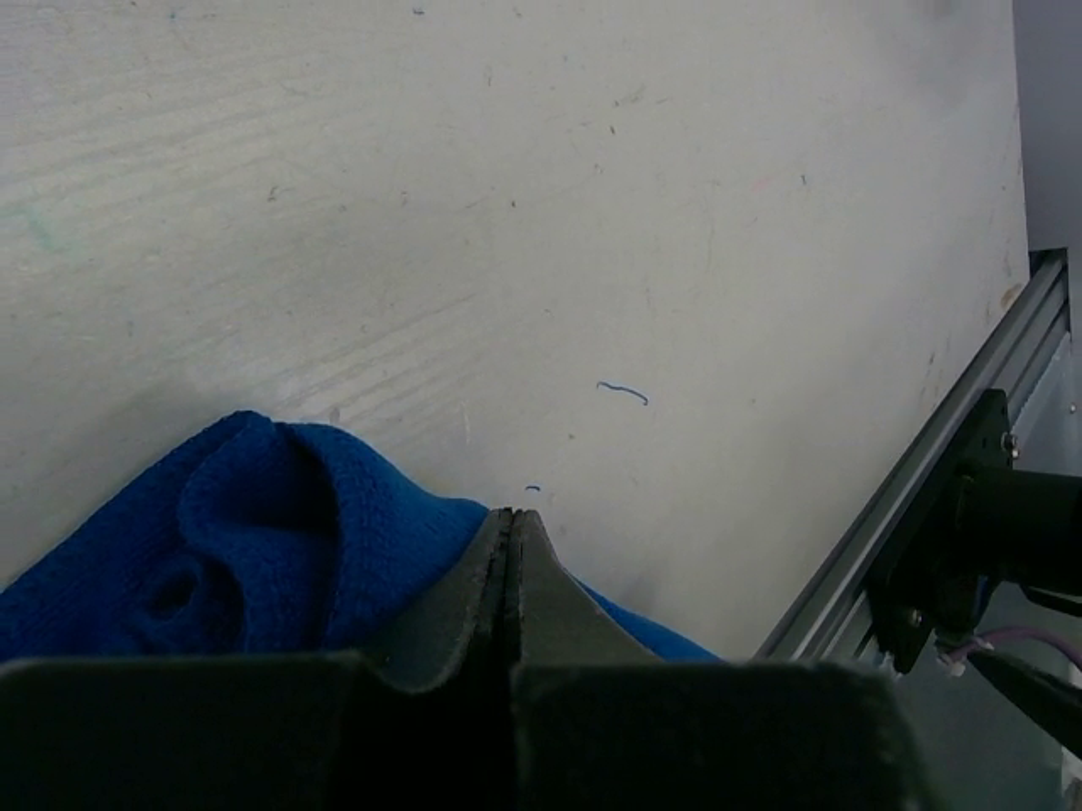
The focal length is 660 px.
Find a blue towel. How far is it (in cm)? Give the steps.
Position in the image: (273, 536)
Edges: (67, 539), (479, 524)
Apparent size = sqrt((479 - 67)^2 + (539 - 524)^2) = 412 px
True size: about 7.2 cm
Depth = focal length * true size / apparent size = 660 * 7.2 / 412 = 11.5 cm
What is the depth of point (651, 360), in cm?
21.3
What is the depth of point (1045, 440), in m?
0.529
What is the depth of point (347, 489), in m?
0.116
